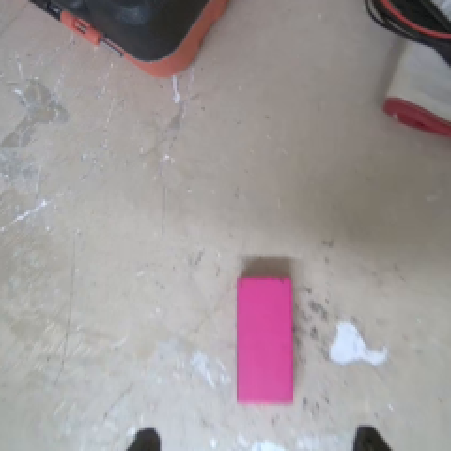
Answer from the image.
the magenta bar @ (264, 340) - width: 2.9 centimetres
